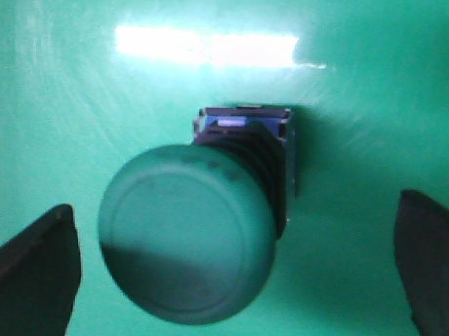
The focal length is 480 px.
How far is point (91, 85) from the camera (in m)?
0.191
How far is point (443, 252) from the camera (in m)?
0.093
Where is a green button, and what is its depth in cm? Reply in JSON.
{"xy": [187, 224], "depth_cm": 9.3}
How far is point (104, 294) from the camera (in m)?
0.197
